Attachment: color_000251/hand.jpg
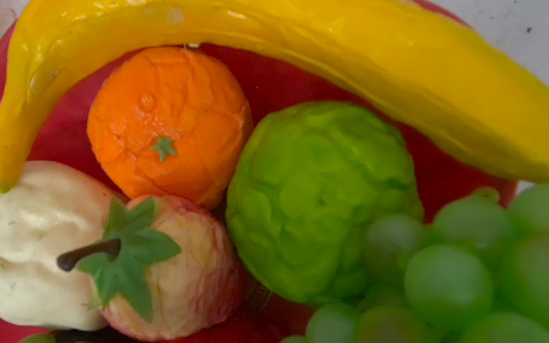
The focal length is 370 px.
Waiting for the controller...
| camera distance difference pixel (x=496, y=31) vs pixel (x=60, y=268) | 6.0 cm |
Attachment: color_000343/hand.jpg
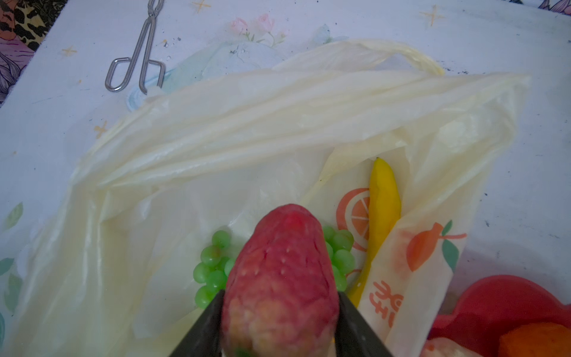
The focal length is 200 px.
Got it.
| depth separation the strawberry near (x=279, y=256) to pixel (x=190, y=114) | 2.6 cm |
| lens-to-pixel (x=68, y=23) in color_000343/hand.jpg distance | 29.6 cm |
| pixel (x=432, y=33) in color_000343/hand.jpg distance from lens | 27.3 cm |
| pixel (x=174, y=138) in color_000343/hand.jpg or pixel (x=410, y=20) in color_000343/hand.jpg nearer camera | pixel (x=174, y=138) in color_000343/hand.jpg |
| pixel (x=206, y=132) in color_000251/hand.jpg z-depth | 13.7 cm |
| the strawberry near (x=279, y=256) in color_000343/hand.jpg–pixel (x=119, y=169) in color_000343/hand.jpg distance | 8.6 cm |
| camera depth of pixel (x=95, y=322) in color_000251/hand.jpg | 14.0 cm |
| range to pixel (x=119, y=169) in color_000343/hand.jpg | 9.7 cm |
